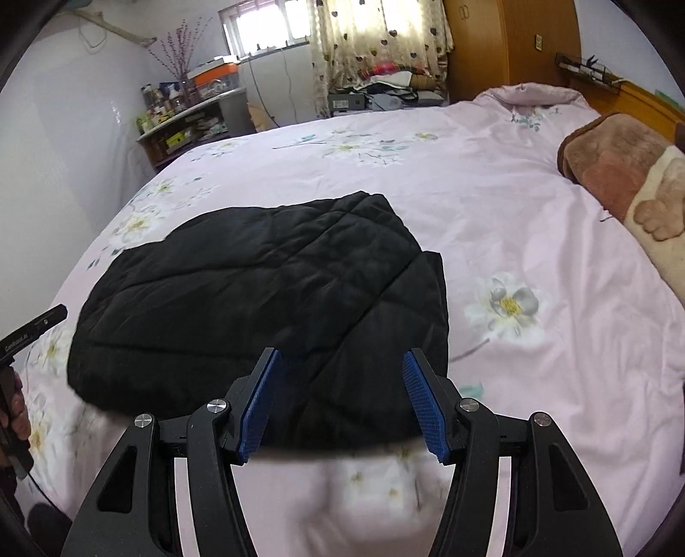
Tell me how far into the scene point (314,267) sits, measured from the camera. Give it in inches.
8.6 inches.
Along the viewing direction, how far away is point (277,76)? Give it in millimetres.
That's 1344 millimetres.
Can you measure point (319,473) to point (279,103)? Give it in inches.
Straight line: 79.4 inches.
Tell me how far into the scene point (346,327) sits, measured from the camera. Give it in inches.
Its depth is about 7.6 inches.
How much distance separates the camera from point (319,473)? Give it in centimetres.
18.4 centimetres, roughly.
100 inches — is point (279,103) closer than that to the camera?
yes
